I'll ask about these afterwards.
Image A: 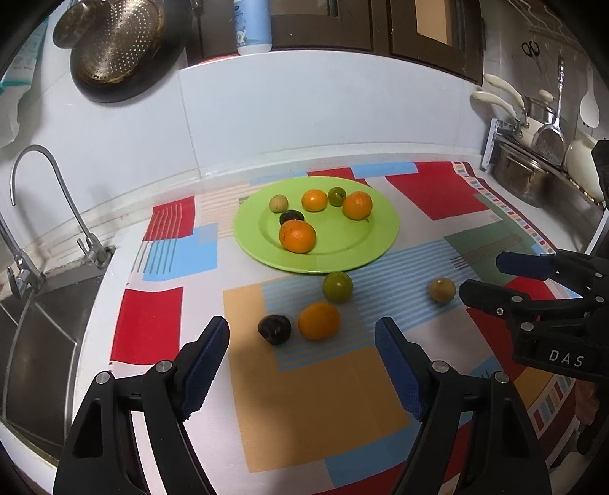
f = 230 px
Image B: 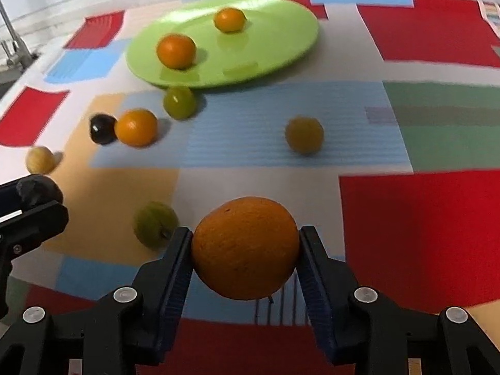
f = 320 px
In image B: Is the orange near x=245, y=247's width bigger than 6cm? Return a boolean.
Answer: false
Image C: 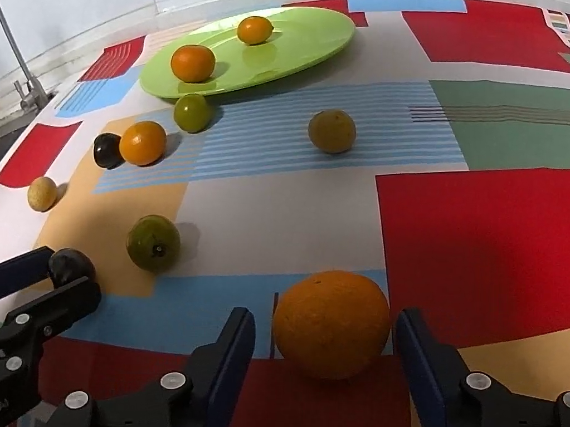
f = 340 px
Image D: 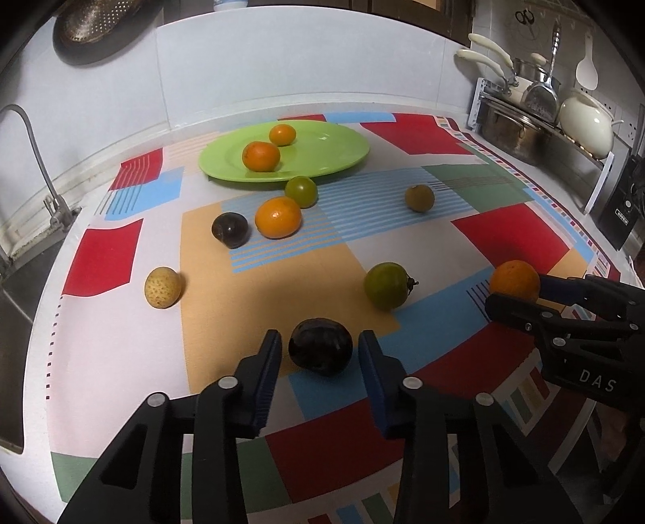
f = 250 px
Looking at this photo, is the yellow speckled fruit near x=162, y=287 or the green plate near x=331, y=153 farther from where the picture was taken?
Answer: green plate
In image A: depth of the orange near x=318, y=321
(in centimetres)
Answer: 18.0
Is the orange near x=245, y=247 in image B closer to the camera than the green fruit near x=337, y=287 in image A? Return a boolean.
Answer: true
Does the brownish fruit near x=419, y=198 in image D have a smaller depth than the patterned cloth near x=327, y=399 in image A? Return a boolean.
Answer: false
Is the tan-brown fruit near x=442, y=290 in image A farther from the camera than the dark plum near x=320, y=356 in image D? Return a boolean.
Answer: true
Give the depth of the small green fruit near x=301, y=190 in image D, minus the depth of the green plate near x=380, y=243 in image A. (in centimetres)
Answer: -5.4
